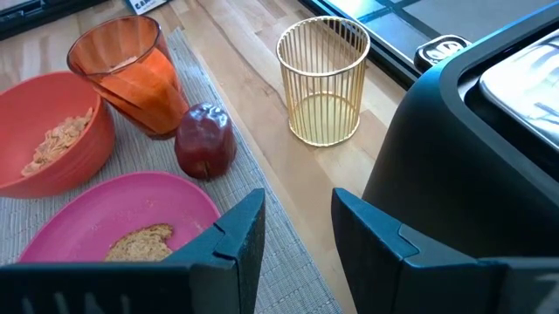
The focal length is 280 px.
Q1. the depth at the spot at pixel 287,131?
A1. 33.1 centimeters

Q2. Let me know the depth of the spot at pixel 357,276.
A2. 8.3 centimeters

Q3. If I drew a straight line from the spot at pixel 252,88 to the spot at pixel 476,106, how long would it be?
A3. 29.6 centimeters

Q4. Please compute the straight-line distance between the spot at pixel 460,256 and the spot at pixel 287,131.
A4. 27.6 centimeters

